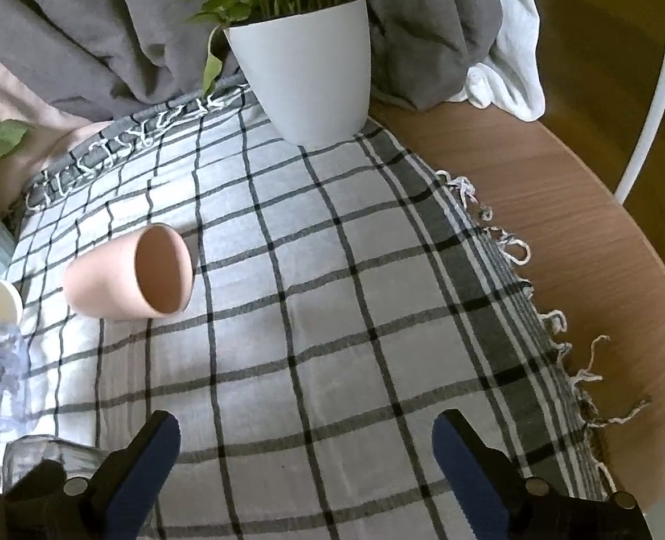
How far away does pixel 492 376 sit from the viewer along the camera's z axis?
0.202 meters

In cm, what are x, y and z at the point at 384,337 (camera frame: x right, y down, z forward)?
(3.5, 4.4, 23.1)

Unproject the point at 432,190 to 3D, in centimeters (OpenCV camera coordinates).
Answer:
(8.7, -7.1, 29.3)

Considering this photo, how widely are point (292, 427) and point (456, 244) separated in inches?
7.13

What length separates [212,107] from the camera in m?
0.461

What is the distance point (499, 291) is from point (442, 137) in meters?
0.201

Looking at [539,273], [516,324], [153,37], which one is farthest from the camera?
[153,37]

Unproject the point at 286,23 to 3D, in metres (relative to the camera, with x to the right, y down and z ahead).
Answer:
(-0.033, -0.209, 0.239)

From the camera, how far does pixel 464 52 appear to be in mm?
325

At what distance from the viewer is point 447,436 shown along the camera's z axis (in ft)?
0.305

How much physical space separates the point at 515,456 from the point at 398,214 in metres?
0.206

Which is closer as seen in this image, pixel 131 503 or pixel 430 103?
pixel 131 503

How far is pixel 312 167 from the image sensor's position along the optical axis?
0.347 meters

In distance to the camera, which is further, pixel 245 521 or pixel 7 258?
pixel 7 258

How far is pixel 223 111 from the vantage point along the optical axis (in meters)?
0.451

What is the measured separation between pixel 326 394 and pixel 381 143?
257 millimetres

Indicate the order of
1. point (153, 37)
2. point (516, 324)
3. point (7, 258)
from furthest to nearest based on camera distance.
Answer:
point (7, 258) > point (153, 37) > point (516, 324)

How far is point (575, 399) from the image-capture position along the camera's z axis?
0.592 feet

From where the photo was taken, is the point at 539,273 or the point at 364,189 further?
the point at 364,189

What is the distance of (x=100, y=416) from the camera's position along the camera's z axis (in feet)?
0.731

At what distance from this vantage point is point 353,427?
0.199 meters

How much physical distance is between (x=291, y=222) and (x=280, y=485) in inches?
8.34

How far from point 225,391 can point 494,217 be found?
26.0 centimetres
